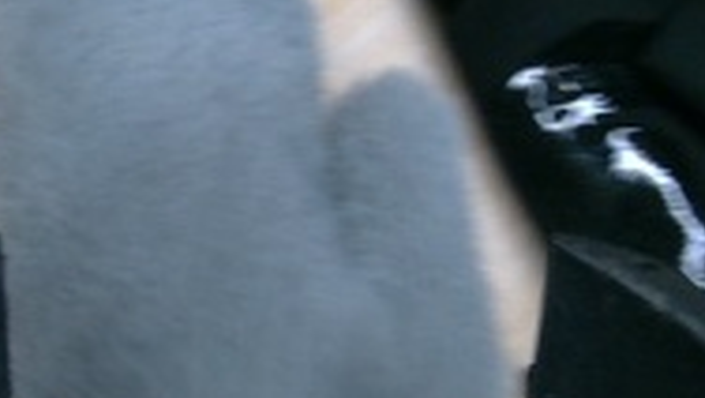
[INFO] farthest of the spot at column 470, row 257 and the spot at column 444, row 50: spot at column 444, row 50
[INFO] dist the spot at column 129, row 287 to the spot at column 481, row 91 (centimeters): 9
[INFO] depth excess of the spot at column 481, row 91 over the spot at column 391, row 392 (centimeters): 5
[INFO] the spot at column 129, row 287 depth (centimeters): 14
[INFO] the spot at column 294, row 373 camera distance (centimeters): 13
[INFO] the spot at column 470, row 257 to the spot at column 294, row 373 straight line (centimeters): 5
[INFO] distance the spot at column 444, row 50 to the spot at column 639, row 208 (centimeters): 6
